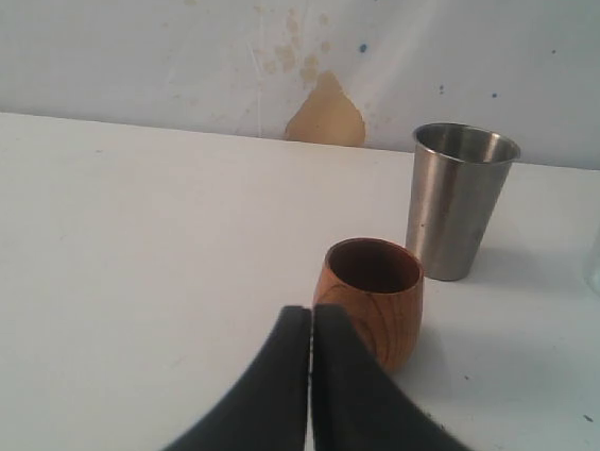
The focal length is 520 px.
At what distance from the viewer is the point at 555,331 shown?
43.2 cm

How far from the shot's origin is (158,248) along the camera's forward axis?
48.5cm

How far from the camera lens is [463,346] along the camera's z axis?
0.407 meters

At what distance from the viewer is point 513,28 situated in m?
0.669

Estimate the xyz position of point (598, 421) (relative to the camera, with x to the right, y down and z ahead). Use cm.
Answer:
(19.6, 12.8, 35.4)

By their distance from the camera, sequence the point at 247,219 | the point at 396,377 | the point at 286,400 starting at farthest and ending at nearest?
the point at 247,219 → the point at 396,377 → the point at 286,400

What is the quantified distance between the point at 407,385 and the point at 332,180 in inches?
12.94

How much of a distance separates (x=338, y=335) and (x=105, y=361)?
0.308 metres

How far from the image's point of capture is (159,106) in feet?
2.413

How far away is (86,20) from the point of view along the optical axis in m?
0.675

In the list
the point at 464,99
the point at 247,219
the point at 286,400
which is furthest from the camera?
the point at 464,99

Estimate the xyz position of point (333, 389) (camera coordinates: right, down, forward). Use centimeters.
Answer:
(0.5, 2.5, 8.3)

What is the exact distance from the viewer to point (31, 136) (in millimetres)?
677

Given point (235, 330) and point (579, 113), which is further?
point (579, 113)

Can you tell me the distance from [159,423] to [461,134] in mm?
331

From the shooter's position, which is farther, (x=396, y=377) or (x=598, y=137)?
(x=598, y=137)

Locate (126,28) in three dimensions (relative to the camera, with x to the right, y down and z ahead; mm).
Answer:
(-227, -259, 679)

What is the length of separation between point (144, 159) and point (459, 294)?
1.337ft

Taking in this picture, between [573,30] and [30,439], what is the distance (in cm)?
72.7

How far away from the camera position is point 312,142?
0.762 metres

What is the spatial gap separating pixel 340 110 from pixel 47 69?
0.406 metres

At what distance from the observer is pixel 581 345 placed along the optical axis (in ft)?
1.376

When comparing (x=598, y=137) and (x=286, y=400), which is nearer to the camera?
(x=286, y=400)
